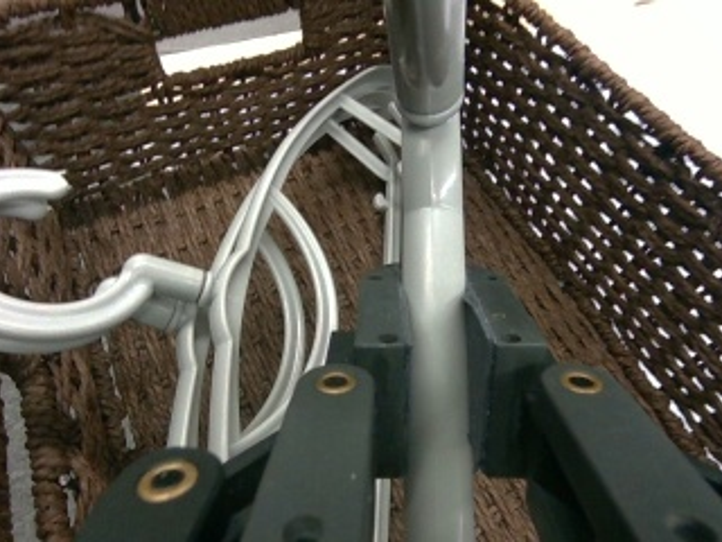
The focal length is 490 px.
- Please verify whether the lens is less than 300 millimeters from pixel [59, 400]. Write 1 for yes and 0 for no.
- 1
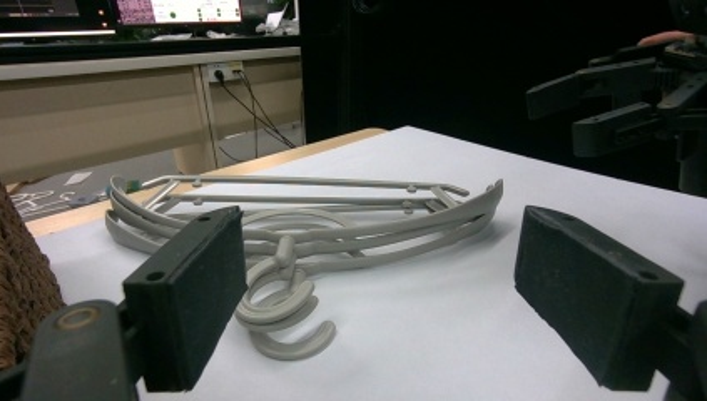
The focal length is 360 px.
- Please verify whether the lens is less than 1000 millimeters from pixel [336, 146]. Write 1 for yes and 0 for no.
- 1
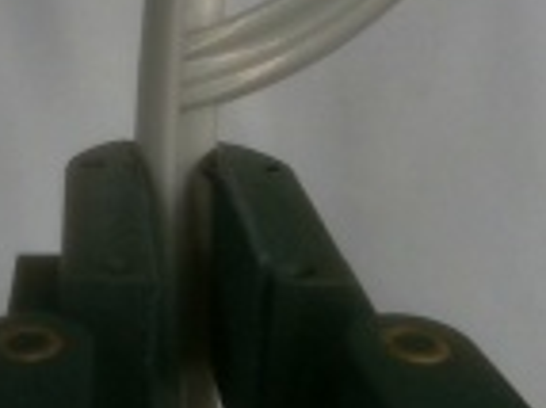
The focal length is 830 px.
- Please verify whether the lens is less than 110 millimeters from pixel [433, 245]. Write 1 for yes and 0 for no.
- 0
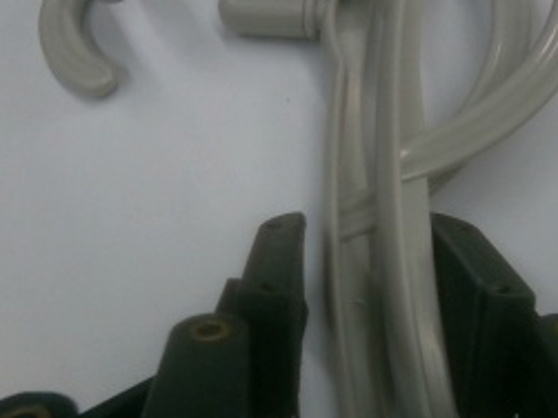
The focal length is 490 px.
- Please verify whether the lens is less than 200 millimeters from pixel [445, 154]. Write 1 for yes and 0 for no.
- 1
